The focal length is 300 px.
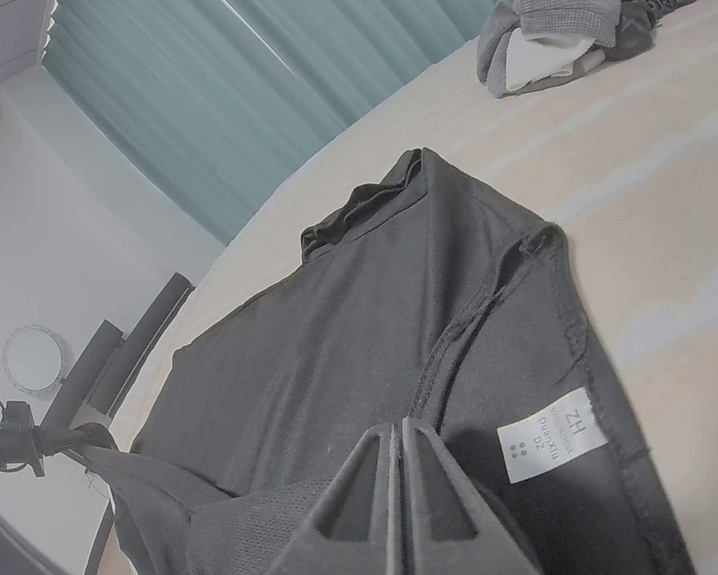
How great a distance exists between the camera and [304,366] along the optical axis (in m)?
0.19

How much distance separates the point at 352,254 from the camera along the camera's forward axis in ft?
0.81

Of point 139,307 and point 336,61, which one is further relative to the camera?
point 139,307

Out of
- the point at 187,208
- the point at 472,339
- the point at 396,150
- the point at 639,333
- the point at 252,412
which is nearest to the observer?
the point at 639,333

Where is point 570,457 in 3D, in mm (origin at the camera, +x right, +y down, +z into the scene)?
(59, 50, 67)

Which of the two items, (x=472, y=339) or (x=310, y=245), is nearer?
(x=472, y=339)

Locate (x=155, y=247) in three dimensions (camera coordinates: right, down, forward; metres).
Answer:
(-1.642, -0.296, 2.183)

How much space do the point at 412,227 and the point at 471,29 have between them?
4.776ft

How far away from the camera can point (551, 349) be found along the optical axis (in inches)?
3.61

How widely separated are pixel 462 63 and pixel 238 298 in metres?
0.70

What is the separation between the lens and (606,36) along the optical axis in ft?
0.46

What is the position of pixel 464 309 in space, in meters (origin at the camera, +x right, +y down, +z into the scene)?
(0.046, 0.010, 0.128)

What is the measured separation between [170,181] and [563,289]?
9.093 ft

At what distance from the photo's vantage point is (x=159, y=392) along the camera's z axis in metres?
0.48

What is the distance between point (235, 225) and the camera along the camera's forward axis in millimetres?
2427

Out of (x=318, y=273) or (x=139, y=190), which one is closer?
(x=318, y=273)

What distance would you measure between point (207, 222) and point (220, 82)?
1274 mm

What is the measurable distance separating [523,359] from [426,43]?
156.5cm

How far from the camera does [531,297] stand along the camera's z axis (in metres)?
0.11

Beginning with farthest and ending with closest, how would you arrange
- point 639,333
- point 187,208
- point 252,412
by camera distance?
point 187,208 → point 252,412 → point 639,333

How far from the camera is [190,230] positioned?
2.40 metres

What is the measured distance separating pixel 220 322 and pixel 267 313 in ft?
0.53

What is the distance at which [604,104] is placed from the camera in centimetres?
14.2
